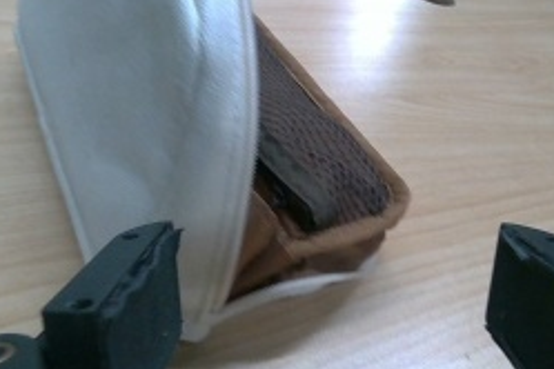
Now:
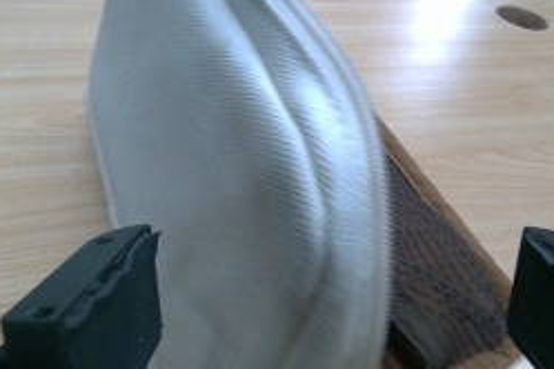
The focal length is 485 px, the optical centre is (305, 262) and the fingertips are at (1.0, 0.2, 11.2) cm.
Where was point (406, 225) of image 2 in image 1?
[298, 116]
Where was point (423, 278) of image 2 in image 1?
[312, 153]
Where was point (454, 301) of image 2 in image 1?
[340, 172]
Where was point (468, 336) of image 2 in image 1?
[352, 202]
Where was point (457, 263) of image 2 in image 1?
[345, 150]
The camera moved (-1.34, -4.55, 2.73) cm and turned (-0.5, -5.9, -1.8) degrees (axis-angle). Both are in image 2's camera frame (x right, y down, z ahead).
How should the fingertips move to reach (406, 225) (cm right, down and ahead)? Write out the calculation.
Match in image 1: (298, 116)
Lens distortion: small
Corrected for the turn = (298, 116) rotated by (0.5, 5.9, 1.8) degrees = (353, 111)
Parallax in y = 111 - 225 = -114 px
Pixels from centre = 111 - 262 = -151 px
Depth = (focal length * move down - pixels from centre * move ahead) / parallax = (485 * (-4.55) - (-151) * 2.73) / (-114) = (-2206.75 - (-412.23)) / (-114) = -1794.52 / (-114) = 15.7 cm
Right of the camera = (x - centre x) * depth / focal length = (406 - 305) * 15.7 / 485 = 3.3 cm
Down from the camera = (y - centre y) * depth / focal length = (225 - 262) * 15.7 / 485 = -1.2 cm
From the fingertips = (right, down, depth) - fingertips = (3.3, -1.2, 15.7) - (1.0, 0.2, 11.2) = (2.3, -1.4, 4.5) cm
If I closed now, would that point be between the fingertips? no
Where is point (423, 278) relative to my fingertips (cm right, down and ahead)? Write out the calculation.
Match in image 1: (312, 153)
Lens distortion: small
Corrected for the turn = (312, 153) rotated by (0.5, 5.9, 1.8) degrees = (366, 149)
Parallax in y = 149 - 278 = -129 px
Pixels from centre = 149 - 262 = -113 px
Depth = (focal length * move down - pixels from centre * move ahead) / parallax = (485 * (-4.55) - (-113) * 2.73) / (-129) = (-2206.75 - (-308.49)) / (-129) = -1898.26 / (-129) = 14.7 cm
Right of the camera = (x - centre x) * depth / focal length = (423 - 305) * 14.7 / 485 = 3.6 cm
Down from the camera = (y - centre y) * depth / focal length = (278 - 262) * 14.7 / 485 = 0.5 cm
From the fingertips = (right, down, depth) - fingertips = (3.6, 0.5, 14.7) - (1.0, 0.2, 11.2) = (2.6, 0.3, 3.5) cm
If I closed now, would that point be between the fingertips? no
